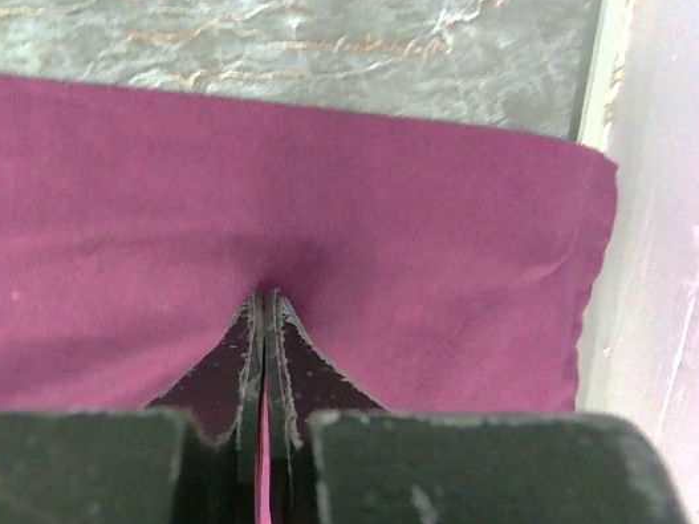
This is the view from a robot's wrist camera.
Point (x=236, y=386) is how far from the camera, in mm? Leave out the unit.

86

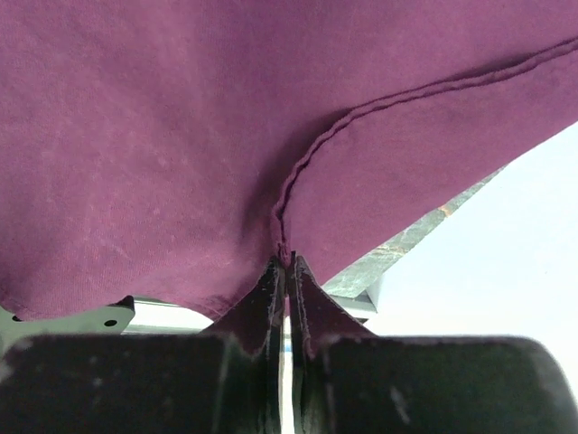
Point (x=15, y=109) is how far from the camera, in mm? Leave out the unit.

115

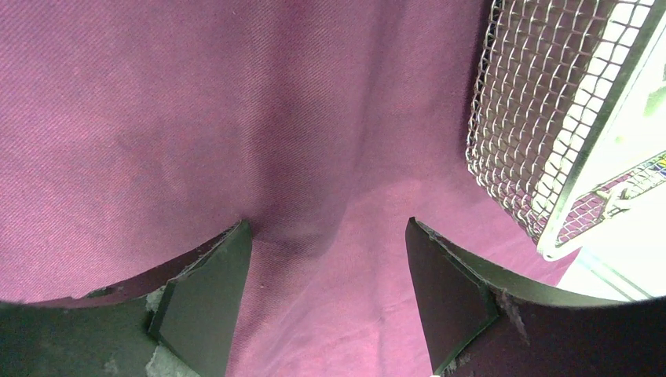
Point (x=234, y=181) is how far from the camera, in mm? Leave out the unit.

134

